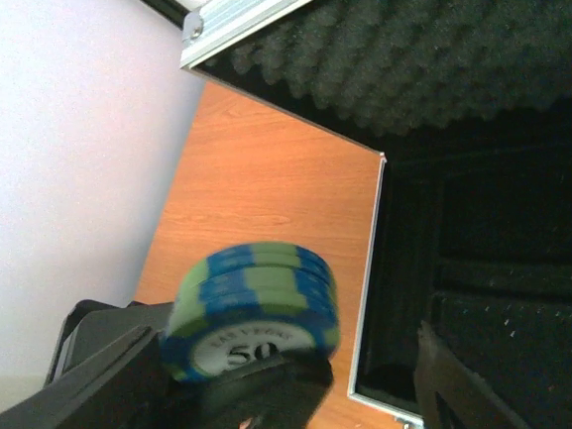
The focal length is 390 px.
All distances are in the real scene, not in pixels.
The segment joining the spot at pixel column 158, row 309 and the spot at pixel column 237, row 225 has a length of 393 mm.
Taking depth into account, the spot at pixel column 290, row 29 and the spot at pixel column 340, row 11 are 27 mm apart.
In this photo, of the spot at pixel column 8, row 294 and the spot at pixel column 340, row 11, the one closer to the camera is the spot at pixel column 340, row 11.
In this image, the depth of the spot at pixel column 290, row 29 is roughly 190 mm.
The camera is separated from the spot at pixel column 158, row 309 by 129 mm.
